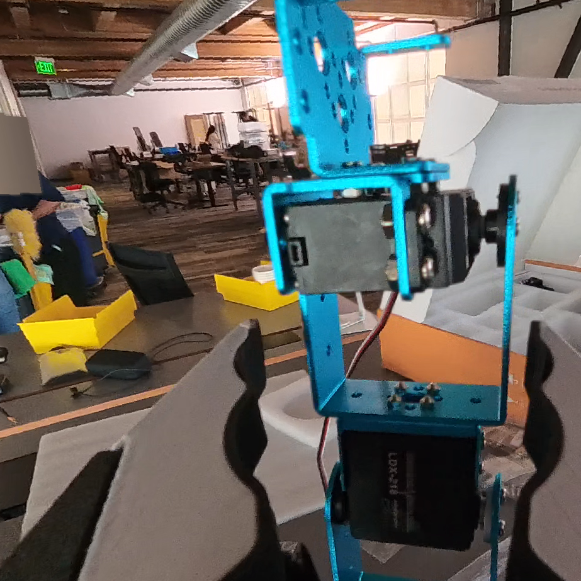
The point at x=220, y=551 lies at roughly 7.0cm from the camera.
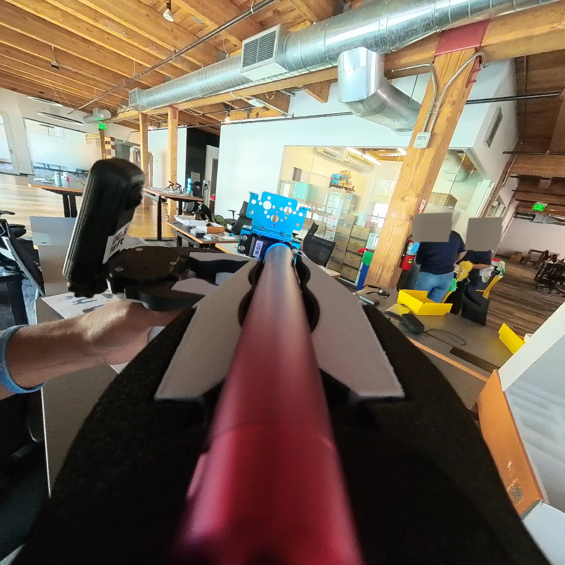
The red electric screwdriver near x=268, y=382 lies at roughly 5.0cm from the camera.
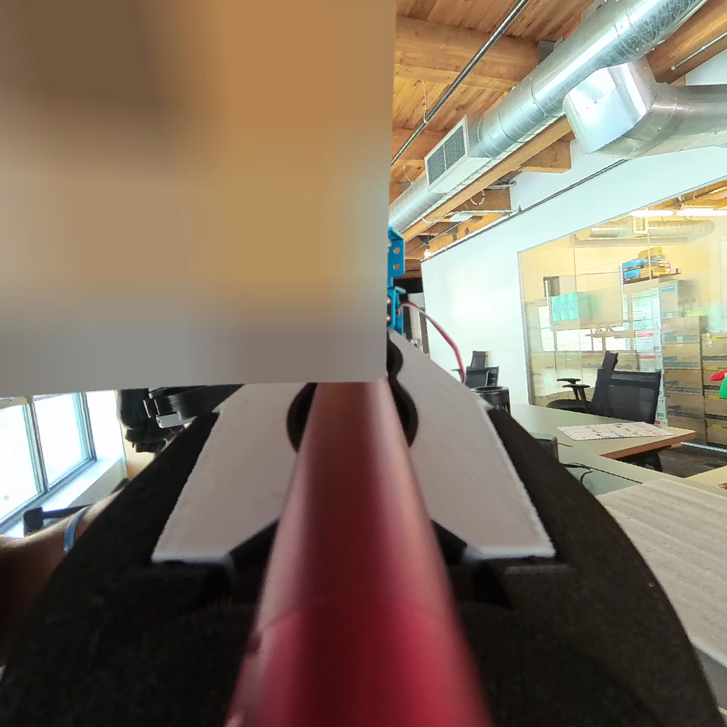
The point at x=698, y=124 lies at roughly 250.5cm from the camera.
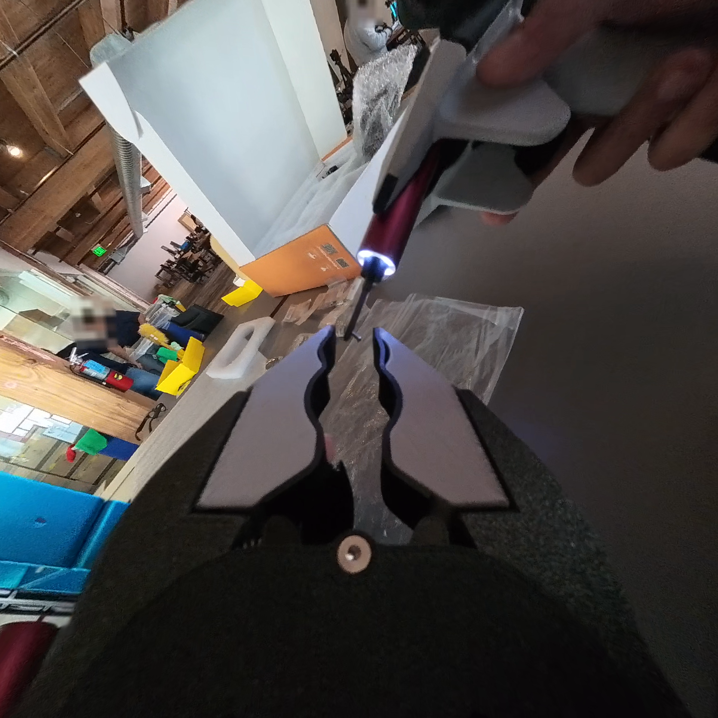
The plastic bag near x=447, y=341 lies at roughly 25.3cm from the camera.
